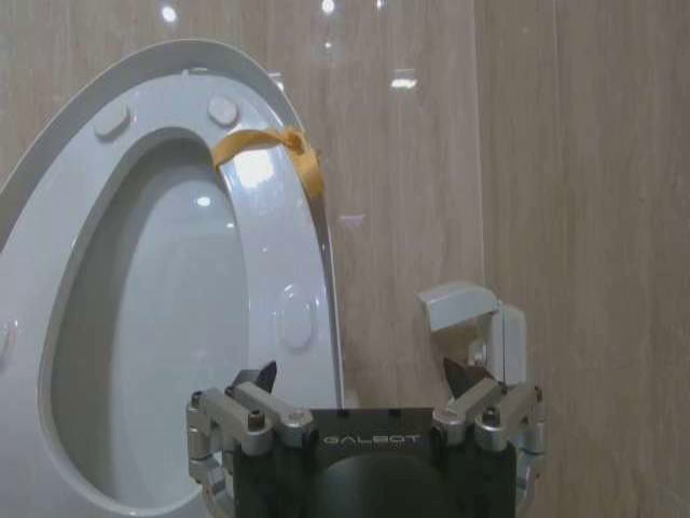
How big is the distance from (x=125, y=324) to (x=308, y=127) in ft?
1.32

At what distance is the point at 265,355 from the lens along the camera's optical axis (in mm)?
304

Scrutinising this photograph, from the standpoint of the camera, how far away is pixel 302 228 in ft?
1.13

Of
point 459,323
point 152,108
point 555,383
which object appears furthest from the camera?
point 459,323

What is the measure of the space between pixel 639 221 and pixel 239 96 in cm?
43.1

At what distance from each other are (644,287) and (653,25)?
180mm

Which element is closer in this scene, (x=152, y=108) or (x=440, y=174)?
(x=152, y=108)

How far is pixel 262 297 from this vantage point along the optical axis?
0.32 m

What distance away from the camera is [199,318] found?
0.40 meters

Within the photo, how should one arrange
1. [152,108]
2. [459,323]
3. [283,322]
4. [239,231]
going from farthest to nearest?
[459,323], [152,108], [239,231], [283,322]

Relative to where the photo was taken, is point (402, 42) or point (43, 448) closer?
point (43, 448)

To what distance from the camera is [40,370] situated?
0.34 meters

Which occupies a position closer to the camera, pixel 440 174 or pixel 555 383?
pixel 555 383

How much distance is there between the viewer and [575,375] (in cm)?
43.6

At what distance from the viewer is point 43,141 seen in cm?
40.7

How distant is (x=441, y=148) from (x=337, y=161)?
193mm

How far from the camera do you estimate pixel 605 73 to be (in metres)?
0.38

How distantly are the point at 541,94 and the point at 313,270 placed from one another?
393 millimetres

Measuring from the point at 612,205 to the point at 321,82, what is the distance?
49.5 cm

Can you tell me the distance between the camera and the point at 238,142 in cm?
37.8

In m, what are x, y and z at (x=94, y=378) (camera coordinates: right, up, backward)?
(-0.280, -0.091, -0.382)

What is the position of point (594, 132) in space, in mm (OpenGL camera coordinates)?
(277, 114, -393)

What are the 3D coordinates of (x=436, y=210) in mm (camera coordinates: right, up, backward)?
(159, 77, -641)
